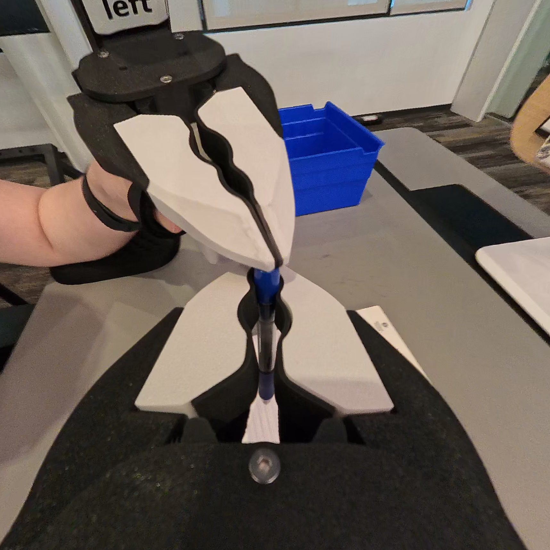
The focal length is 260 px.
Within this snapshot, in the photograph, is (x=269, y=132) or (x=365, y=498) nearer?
(x=365, y=498)

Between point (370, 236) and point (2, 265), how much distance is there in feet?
6.698

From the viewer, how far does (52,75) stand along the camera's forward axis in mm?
1870

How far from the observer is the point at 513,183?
1.847m

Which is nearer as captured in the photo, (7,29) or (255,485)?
(255,485)

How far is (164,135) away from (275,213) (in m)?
0.060

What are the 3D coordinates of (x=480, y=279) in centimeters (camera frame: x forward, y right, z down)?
(33.3, 25.8, 0.6)

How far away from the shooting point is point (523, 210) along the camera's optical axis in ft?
1.393

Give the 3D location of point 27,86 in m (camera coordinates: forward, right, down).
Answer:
(1.813, -1.742, -1.321)

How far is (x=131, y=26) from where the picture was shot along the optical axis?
13.7cm

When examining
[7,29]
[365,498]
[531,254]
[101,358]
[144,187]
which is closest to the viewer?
[365,498]

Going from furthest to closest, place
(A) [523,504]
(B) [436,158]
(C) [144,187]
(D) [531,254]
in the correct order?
(B) [436,158] > (D) [531,254] > (A) [523,504] > (C) [144,187]

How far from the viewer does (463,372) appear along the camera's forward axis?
0.254 m

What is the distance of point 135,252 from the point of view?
1.203 feet

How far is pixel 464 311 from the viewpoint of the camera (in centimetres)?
30.1

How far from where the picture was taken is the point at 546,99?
27.4 cm

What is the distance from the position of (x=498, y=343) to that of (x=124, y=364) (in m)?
0.344

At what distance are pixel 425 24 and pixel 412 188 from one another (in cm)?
293.8

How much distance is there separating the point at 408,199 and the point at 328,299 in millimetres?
440

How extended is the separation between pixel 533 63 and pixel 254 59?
2467 millimetres

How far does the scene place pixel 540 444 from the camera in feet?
0.696

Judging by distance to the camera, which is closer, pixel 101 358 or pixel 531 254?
pixel 101 358

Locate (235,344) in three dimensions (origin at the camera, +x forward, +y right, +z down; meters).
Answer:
(0.078, -0.012, 0.021)
